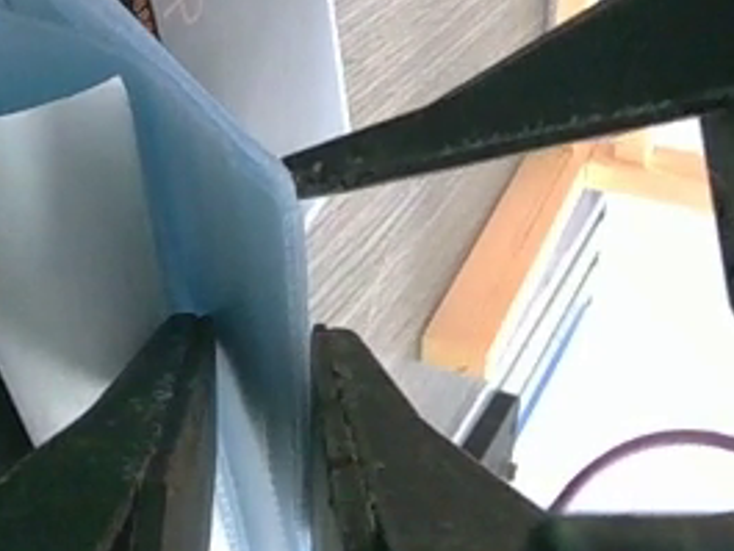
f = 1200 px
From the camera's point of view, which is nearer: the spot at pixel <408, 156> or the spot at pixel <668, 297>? The spot at pixel <408, 156>
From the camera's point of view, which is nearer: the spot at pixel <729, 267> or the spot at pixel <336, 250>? The spot at pixel <729, 267>
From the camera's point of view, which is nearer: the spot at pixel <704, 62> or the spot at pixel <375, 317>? The spot at pixel <704, 62>
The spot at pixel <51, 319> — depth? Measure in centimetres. 14.5 cm
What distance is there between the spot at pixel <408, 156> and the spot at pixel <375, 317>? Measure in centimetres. 17.2 cm
